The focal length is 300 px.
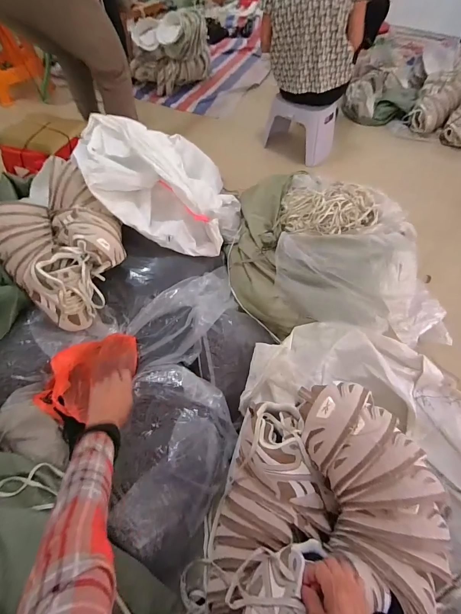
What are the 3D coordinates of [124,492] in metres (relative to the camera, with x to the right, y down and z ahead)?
(-0.214, 0.375, 0.609)

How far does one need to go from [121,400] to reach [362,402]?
0.439m

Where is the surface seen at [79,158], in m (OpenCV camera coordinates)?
(-0.421, -0.416, 0.840)

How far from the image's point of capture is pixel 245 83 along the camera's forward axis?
83.06 inches

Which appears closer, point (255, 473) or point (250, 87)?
point (255, 473)

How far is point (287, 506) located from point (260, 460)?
0.083 metres

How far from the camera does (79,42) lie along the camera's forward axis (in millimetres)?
1124

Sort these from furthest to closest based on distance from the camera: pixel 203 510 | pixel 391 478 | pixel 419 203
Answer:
1. pixel 419 203
2. pixel 203 510
3. pixel 391 478

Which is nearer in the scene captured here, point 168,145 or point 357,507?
point 357,507

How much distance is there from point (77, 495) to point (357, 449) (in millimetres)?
397

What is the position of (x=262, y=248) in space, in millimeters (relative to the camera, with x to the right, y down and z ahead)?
(108, -194, 1007)

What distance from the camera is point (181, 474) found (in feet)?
2.096

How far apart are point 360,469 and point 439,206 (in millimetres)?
1920

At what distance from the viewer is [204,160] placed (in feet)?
3.827

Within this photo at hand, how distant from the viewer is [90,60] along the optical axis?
3.903 feet

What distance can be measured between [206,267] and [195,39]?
5.941 ft

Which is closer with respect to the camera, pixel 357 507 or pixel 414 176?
pixel 357 507

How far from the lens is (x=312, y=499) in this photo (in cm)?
53.0

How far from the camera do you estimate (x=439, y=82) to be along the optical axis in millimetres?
1765

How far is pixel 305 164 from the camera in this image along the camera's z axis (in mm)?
1538

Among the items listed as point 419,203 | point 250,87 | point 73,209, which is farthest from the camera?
point 250,87

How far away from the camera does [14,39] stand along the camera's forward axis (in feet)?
6.306

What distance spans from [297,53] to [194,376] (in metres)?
1.390
